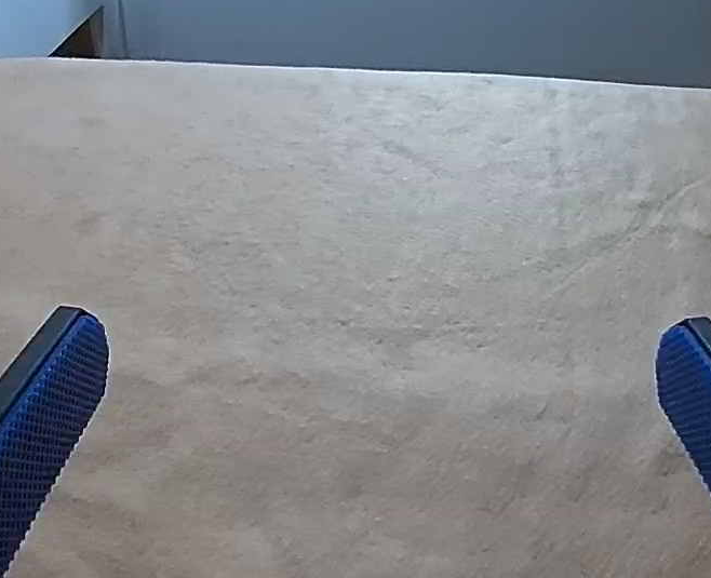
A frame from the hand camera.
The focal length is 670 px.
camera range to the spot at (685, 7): 74.2 cm
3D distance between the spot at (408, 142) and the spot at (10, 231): 23.3 cm
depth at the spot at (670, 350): 10.3 cm
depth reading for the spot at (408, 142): 37.7 cm
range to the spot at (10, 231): 33.0 cm
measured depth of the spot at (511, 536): 21.6 cm
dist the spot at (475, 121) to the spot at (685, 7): 56.9 cm
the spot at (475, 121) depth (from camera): 38.8 cm
